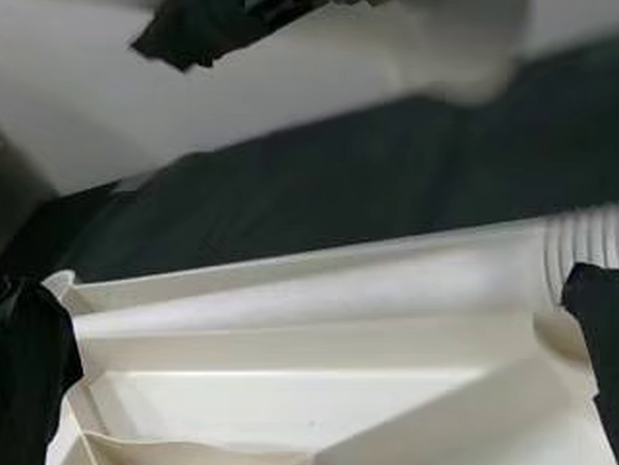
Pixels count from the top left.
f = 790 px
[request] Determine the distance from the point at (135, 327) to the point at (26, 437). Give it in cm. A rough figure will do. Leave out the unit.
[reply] 42
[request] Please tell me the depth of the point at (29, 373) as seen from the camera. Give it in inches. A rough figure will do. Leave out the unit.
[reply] 3
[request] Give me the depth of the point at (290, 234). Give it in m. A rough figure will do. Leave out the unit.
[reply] 0.53
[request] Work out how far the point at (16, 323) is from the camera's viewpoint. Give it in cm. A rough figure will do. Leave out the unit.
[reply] 9
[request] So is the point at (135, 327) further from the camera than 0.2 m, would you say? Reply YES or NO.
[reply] YES.
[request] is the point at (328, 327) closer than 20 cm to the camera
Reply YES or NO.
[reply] NO.
